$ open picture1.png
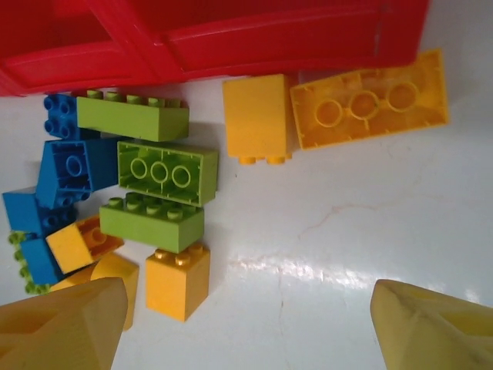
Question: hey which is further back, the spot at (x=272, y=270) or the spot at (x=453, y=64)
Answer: spot at (x=272, y=270)

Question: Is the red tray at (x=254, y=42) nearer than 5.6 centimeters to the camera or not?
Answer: no

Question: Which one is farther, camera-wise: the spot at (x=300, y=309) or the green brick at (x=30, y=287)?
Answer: green brick at (x=30, y=287)

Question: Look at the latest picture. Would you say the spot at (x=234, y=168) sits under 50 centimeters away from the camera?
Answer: yes

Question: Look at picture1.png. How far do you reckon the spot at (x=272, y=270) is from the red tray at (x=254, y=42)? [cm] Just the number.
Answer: 13.7

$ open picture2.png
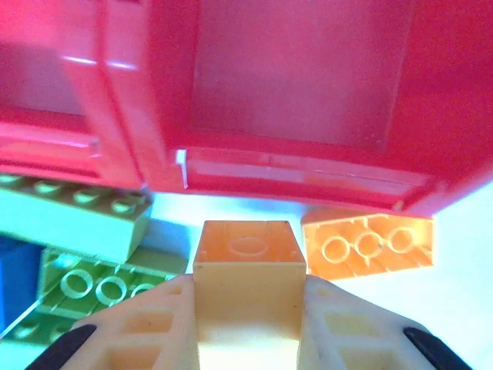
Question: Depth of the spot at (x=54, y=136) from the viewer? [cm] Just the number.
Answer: 10.4

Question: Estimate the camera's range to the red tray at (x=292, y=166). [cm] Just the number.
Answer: 11.0

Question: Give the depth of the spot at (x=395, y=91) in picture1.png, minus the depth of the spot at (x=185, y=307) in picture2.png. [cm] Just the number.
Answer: 6.2

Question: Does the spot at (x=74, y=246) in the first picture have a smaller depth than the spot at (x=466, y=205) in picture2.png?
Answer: no

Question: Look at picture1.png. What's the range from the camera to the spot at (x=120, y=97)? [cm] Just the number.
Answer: 18.4

